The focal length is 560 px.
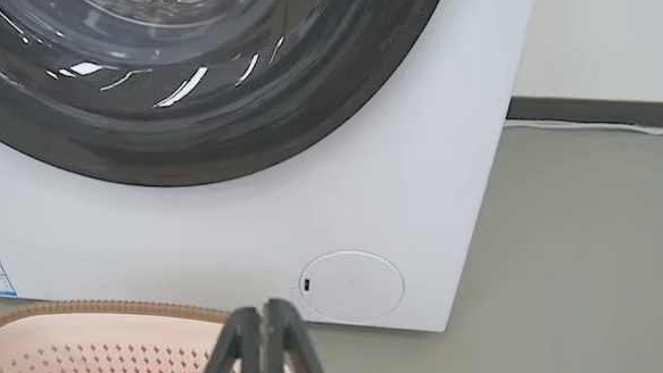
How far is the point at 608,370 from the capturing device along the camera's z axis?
0.61 metres

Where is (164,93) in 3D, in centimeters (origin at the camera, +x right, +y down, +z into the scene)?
(-13.8, -7.6, 45.6)

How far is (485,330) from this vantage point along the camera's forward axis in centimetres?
64.6

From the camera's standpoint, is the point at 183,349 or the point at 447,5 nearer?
the point at 447,5

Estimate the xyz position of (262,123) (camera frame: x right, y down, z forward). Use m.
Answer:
(-0.056, -0.050, 0.455)

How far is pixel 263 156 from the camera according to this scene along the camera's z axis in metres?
0.47

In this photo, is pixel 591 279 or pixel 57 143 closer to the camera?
pixel 57 143

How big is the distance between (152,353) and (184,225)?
0.13m

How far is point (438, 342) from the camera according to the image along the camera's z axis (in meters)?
0.63

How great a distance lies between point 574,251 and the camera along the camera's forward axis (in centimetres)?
74.9

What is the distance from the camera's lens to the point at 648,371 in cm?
60.9

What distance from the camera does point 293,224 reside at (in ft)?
1.76

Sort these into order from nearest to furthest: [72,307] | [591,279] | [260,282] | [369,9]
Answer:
[369,9]
[72,307]
[260,282]
[591,279]

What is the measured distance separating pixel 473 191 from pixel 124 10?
33.3cm

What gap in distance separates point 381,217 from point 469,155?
0.315ft

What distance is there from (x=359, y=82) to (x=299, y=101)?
1.91 inches

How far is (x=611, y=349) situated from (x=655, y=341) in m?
0.05

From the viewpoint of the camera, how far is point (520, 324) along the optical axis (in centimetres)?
65.3

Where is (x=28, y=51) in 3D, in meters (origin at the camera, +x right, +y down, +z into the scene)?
(-0.249, -0.112, 0.441)

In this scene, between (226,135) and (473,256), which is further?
(473,256)

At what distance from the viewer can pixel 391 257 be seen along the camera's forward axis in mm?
554

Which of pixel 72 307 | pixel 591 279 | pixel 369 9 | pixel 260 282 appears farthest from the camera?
pixel 591 279
